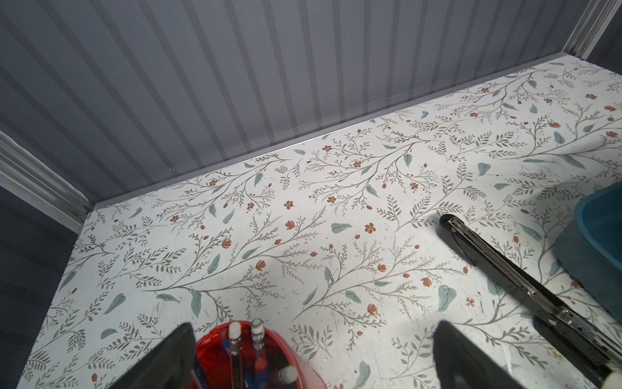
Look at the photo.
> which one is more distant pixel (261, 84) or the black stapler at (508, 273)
pixel (261, 84)
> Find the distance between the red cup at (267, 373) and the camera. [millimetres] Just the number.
143
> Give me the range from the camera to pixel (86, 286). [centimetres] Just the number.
38.6
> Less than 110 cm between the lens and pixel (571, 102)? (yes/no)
yes
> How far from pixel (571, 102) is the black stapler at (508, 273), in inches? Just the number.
16.3
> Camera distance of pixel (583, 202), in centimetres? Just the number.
26.6
